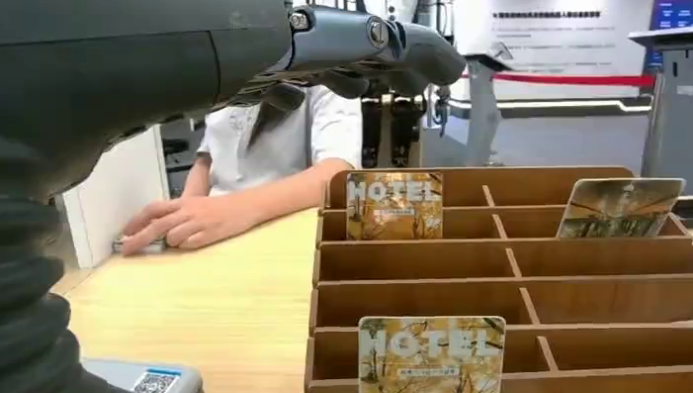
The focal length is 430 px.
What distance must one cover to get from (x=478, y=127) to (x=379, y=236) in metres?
3.20

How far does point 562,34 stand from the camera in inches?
195.10

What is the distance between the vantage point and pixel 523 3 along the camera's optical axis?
4.92m

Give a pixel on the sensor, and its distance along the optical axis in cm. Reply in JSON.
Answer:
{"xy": [140, 382], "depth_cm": 24.8}

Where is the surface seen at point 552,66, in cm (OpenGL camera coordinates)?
(250.0, 157.6, -505.9)

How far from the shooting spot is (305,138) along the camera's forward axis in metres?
0.82

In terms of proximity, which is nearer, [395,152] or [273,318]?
[273,318]

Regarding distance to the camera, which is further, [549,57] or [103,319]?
[549,57]

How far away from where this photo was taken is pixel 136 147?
21.15 inches

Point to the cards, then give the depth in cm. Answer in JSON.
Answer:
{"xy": [394, 206], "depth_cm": 23.8}

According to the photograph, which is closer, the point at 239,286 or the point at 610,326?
the point at 610,326

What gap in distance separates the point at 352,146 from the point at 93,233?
1.341ft

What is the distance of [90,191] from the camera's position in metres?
0.45

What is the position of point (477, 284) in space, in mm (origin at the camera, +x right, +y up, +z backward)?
(63, -42, -203)

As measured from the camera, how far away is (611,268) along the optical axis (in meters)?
0.22

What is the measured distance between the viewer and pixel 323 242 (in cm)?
22.7

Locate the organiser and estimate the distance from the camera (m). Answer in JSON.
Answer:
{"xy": [522, 258], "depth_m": 0.224}

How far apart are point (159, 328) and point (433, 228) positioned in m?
0.24

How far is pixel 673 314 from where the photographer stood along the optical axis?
204 millimetres

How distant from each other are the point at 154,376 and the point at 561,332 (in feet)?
0.73
